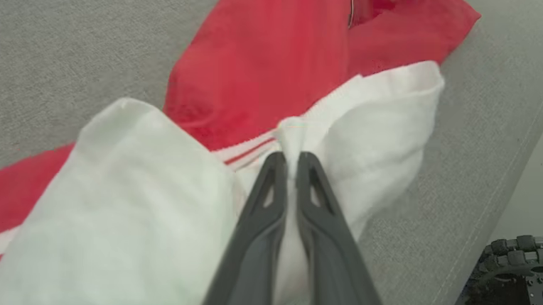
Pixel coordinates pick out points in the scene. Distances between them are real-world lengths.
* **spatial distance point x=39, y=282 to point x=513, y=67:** 43.0 cm
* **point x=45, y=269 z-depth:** 11.2 cm
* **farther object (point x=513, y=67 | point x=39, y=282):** point x=513, y=67
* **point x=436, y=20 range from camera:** 31.8 cm
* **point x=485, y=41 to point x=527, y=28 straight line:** 10.3 cm
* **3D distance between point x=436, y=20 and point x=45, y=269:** 34.7 cm
